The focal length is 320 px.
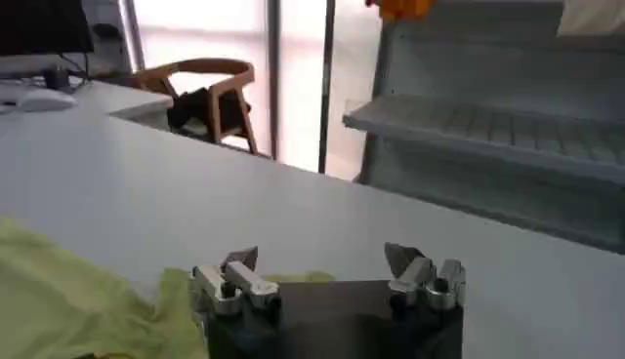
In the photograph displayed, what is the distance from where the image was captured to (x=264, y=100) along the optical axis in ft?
6.251

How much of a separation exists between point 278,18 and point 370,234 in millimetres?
1603

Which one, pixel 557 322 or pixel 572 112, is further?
pixel 572 112

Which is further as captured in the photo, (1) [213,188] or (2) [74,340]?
(1) [213,188]

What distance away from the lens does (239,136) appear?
176.3 cm

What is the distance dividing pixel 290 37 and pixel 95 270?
160.0 centimetres

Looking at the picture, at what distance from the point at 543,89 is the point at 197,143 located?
1081 mm

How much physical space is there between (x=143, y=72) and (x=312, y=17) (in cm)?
92.2

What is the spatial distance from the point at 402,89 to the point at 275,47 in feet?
2.651

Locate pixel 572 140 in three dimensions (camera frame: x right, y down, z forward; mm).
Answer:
(695, -122, 867)

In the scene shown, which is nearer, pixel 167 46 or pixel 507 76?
pixel 507 76

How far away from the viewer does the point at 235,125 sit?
1.693m

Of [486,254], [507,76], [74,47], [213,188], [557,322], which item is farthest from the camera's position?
[507,76]

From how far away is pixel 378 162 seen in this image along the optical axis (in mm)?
1397

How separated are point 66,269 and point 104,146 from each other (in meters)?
0.332

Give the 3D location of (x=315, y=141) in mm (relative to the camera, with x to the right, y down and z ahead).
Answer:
(-3, -246, 1814)

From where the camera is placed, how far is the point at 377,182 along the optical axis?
1438 millimetres

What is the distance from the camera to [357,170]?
155.1 cm

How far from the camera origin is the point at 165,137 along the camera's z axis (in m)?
0.614

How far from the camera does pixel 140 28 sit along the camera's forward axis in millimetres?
2206

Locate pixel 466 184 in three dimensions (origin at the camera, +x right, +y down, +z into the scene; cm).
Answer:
(57.7, -0.4, 124.1)

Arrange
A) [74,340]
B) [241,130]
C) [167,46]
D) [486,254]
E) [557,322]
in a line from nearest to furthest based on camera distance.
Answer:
[74,340] < [557,322] < [486,254] < [241,130] < [167,46]

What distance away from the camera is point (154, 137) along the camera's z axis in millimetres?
612
